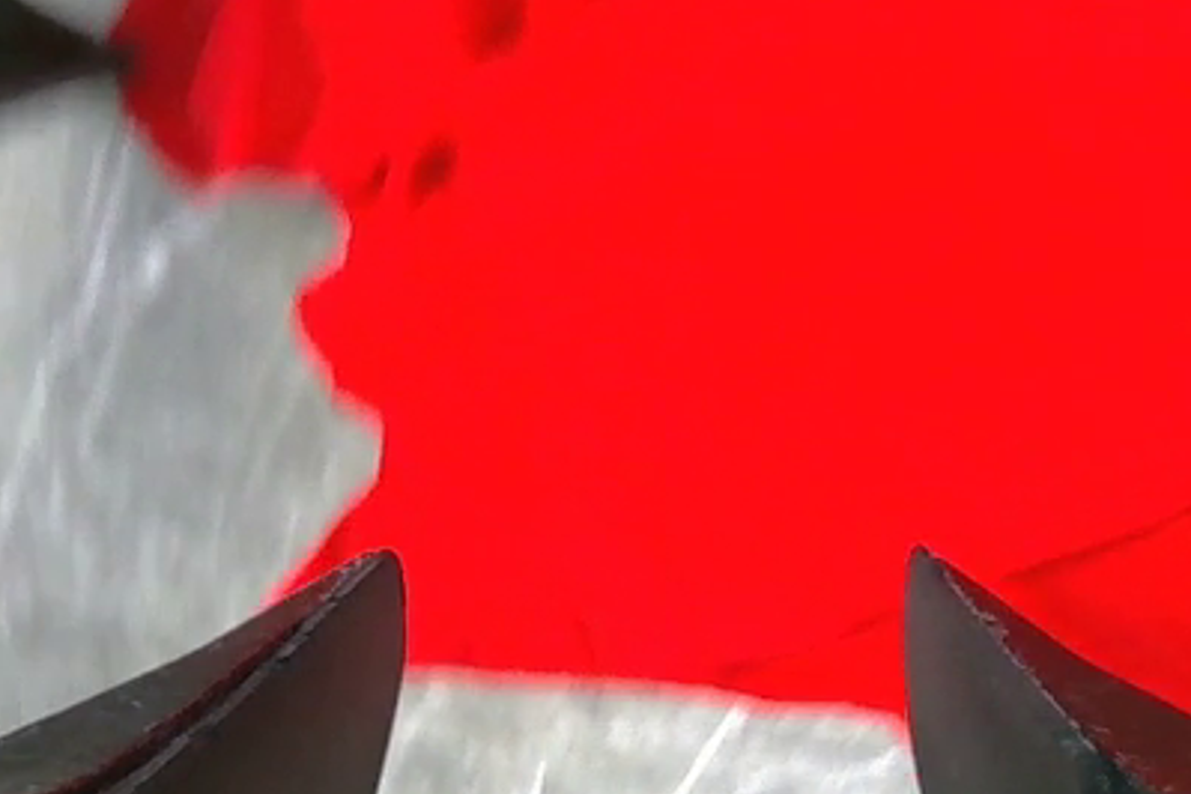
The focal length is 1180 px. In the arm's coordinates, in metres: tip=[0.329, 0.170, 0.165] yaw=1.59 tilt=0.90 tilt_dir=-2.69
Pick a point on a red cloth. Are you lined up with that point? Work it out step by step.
Red cloth: pixel (1046, 153)
Spot straight below the gripper: (949, 473)
Error right in the image ≈ 0.019 m
Error up in the image ≈ 0.070 m
Image right, in the arm's axes = (cos(yaw), sin(yaw)) = (cos(1.59), sin(1.59)) = (-0.019, 1.000)
Image up, in the arm's axes = (-sin(yaw), cos(yaw)) = (-1.000, -0.019)
Move = error right * image right + error up * image up = 0.019 * (-0.019, 1.000) + 0.070 * (-1.000, -0.019) = (-0.070, 0.018) m
Goal = tip + move = (0.329, 0.170) + (-0.070, 0.018) = (0.259, 0.188) m
Length of the move = sqrt((-0.070)^2 + 0.018^2) = 0.072 m
Lined up (within 0.02 m)? 0.072 >= 0.02, so no
